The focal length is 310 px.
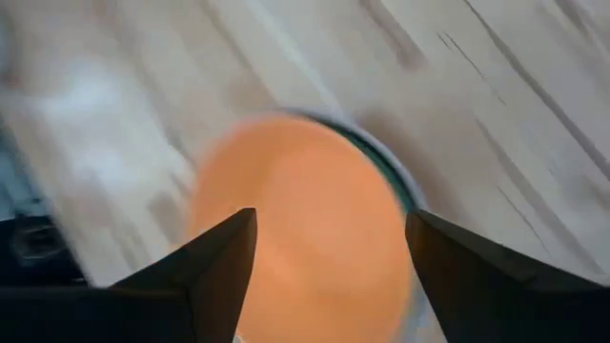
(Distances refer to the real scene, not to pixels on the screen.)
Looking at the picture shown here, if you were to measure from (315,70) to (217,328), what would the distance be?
0.24 meters

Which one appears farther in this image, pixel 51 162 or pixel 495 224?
pixel 51 162

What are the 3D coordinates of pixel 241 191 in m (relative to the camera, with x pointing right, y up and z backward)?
(-0.055, -0.017, -0.270)

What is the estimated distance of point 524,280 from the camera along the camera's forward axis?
0.06 meters

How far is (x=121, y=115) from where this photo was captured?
0.38m

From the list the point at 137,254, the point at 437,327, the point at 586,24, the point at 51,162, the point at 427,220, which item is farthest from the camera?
the point at 51,162

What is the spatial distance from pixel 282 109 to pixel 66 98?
340 mm

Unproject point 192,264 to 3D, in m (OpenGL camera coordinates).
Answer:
(-0.024, -0.020, -0.066)

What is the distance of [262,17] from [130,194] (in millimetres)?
277

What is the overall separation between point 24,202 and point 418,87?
60.7 cm

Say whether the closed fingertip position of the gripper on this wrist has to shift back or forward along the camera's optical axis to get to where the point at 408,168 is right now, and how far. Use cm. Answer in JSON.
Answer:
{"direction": "forward", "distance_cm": 14.3}

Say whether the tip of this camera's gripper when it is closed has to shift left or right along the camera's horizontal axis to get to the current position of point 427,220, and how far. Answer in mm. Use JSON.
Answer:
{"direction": "right", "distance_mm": 27}

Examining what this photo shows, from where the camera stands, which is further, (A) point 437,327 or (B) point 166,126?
(B) point 166,126

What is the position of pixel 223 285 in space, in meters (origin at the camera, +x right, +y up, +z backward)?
(-0.019, -0.027, -0.073)

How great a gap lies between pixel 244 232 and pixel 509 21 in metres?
0.23

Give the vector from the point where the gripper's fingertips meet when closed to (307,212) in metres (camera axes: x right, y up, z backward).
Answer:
(-0.008, -0.016, -0.160)

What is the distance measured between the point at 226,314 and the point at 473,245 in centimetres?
6.4

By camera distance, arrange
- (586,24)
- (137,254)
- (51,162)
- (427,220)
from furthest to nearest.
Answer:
1. (51,162)
2. (137,254)
3. (586,24)
4. (427,220)

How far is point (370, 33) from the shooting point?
250 millimetres

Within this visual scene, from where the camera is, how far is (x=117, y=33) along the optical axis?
0.37m

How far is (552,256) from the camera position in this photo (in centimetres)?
22.0

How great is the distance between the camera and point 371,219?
0.811ft

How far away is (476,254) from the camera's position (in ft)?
0.23

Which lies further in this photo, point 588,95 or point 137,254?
point 137,254

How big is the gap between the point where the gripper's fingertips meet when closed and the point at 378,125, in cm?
16.7

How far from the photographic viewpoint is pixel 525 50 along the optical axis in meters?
0.21

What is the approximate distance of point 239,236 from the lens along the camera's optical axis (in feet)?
0.27
